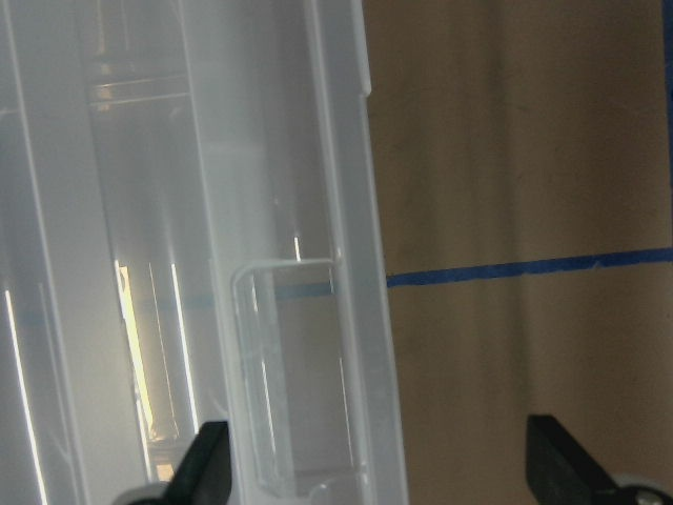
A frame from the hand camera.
- Estimate the distance between the camera and the surface at 414,315. Use a full sentence.
- In camera coordinates, the surface at 414,315 has a depth of 36.3 centimeters.
- How far is the surface at 641,343 located from the surface at 297,411? Use a full sentence.
- Going straight from the surface at 641,343 to the surface at 297,411 covers 26.4 centimeters.
- In this picture, how far from the camera is the surface at 597,170? Use a full sentence.
- The estimated depth of the surface at 597,170 from the camera is 35.2 centimeters.
- Estimate the real-world distance between the surface at 414,315 and the surface at 625,206. Use a full sentence.
- The segment joining the surface at 414,315 and the surface at 625,206 has a length of 17.1 centimeters.
